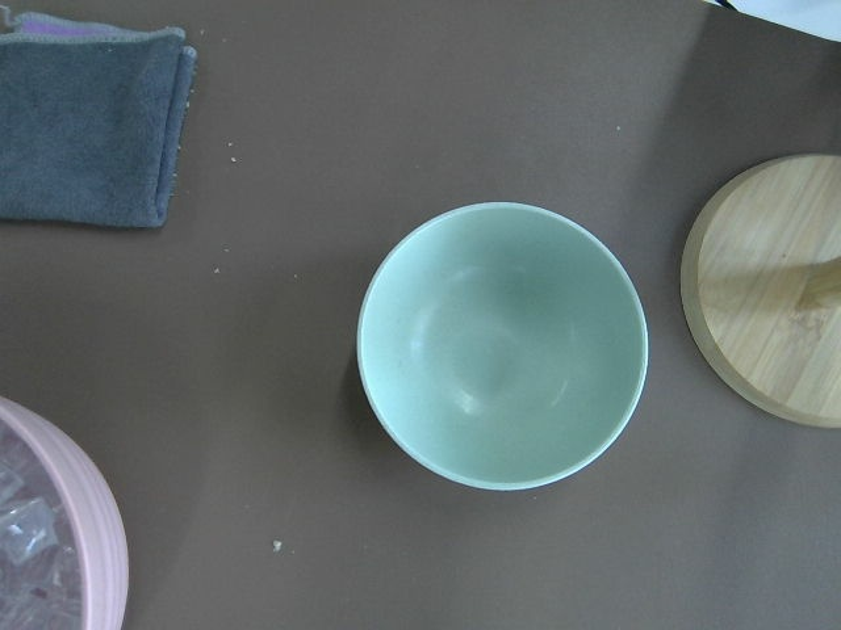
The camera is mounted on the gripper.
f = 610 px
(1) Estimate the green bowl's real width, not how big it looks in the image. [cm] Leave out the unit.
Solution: 13.3
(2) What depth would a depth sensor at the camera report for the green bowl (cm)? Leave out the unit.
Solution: 33.1
